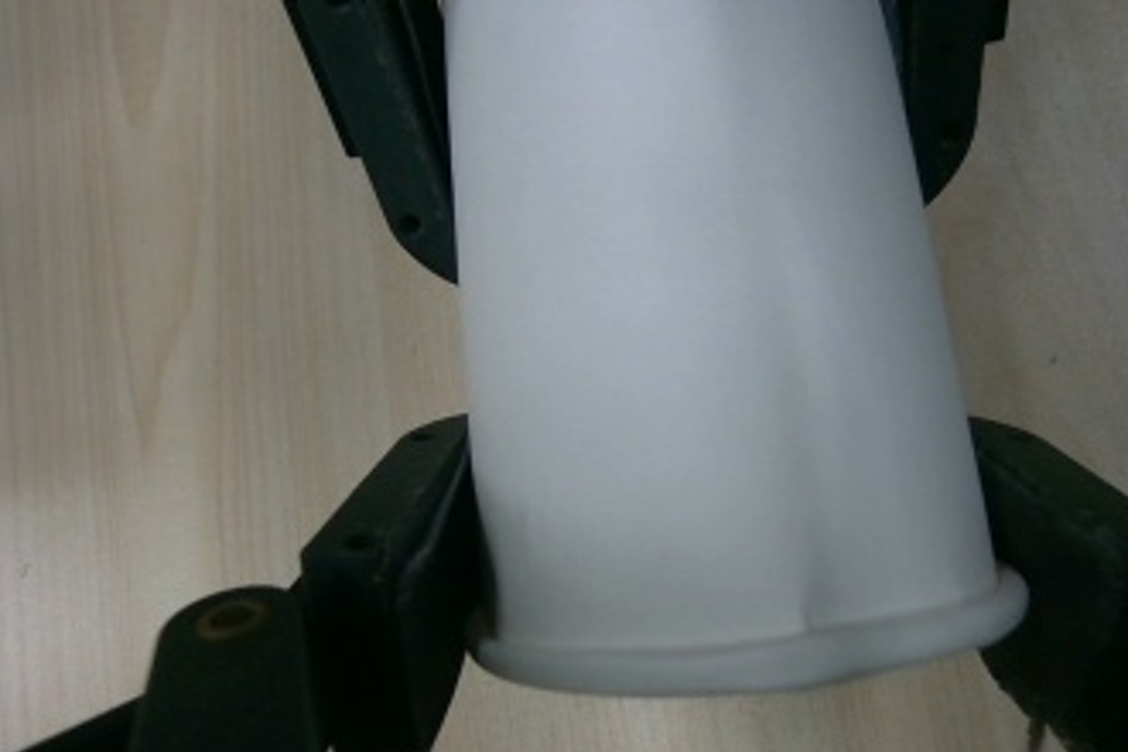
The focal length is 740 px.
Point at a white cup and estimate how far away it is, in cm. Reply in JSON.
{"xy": [726, 459], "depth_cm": 6.2}
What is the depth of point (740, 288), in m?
0.064
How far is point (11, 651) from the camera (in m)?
0.186
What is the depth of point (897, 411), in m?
0.065
